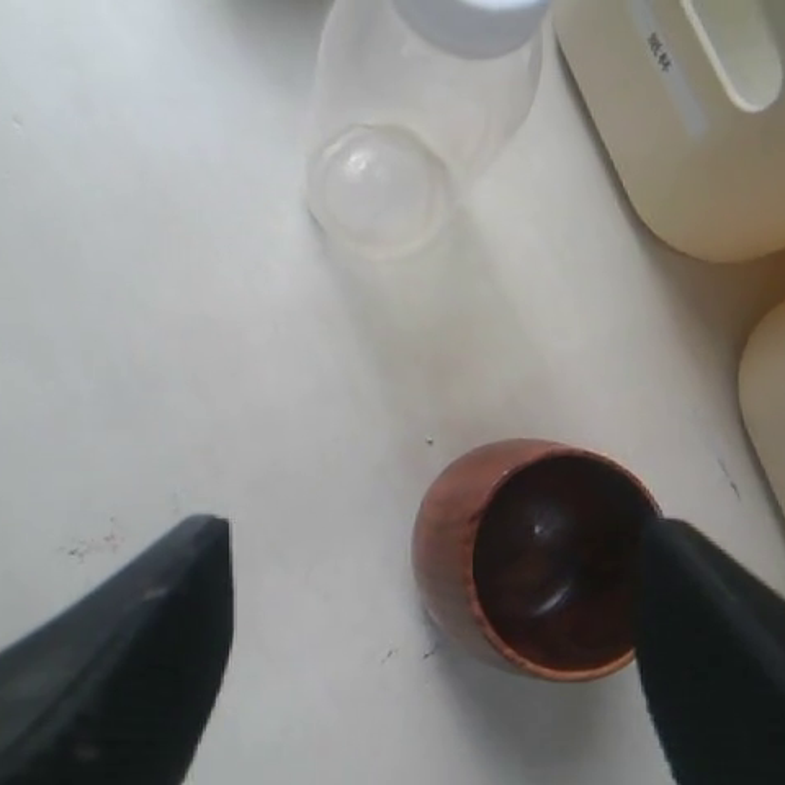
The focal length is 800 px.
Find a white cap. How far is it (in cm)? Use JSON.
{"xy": [470, 28], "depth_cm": 17.8}
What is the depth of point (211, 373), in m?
0.295
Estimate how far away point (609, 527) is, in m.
0.266
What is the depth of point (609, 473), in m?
0.246
